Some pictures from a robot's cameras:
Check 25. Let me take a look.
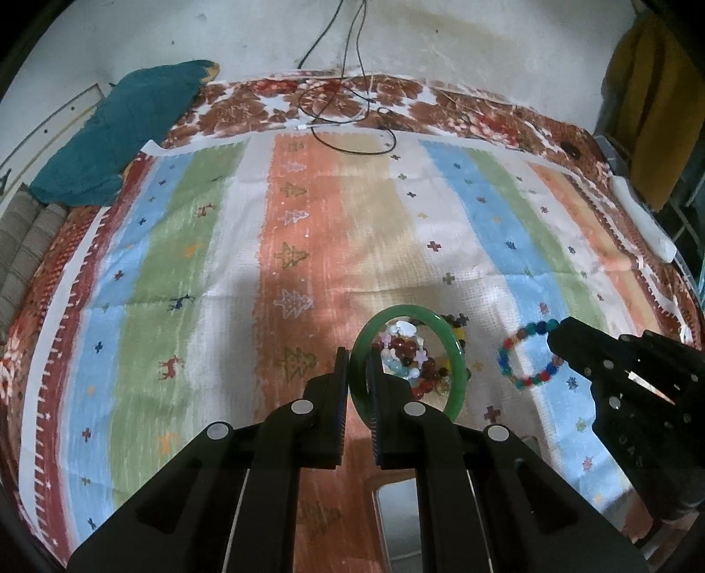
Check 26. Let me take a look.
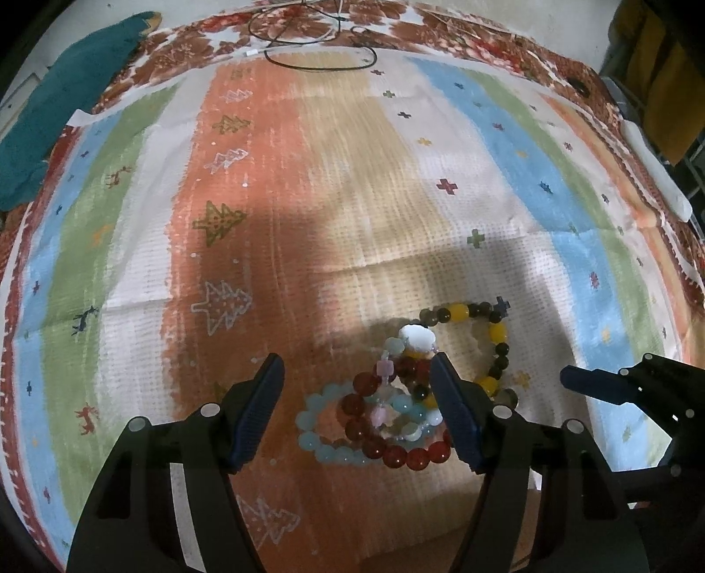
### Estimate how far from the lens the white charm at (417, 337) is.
About 6 inches

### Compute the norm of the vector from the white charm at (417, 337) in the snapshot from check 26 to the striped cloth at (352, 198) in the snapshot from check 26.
About 4 inches

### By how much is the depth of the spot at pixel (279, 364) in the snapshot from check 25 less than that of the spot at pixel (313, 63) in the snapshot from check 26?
2 inches

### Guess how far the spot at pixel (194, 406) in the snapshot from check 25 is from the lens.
About 8 inches

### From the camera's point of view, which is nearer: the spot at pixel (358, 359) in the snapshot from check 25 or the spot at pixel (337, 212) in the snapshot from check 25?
The spot at pixel (358, 359) in the snapshot from check 25

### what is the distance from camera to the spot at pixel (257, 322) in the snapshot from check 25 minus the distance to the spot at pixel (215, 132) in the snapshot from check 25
About -9 inches

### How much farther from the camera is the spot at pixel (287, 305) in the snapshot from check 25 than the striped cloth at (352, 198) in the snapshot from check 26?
3 inches

